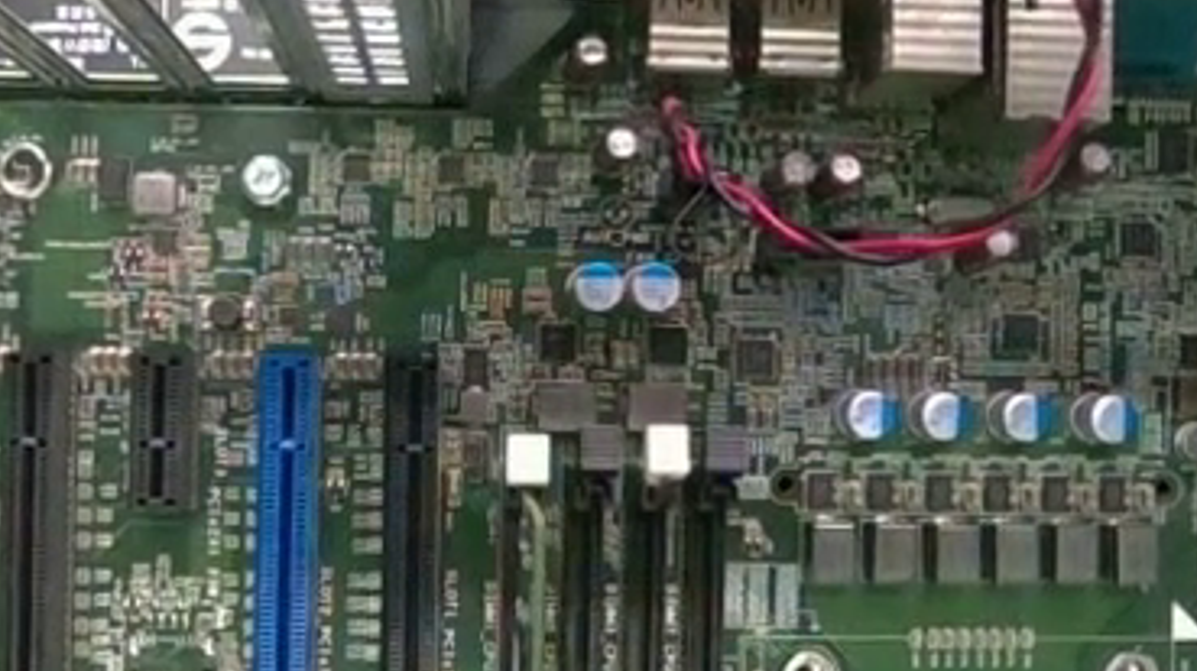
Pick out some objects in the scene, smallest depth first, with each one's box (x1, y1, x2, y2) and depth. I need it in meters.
1. cylindrical capacitor: [568, 259, 626, 314]; 0.209 m
2. cylindrical capacitor: [626, 263, 684, 314]; 0.210 m
3. cylindrical capacitor: [834, 389, 899, 444]; 0.212 m
4. cylindrical capacitor: [1067, 392, 1139, 447]; 0.214 m

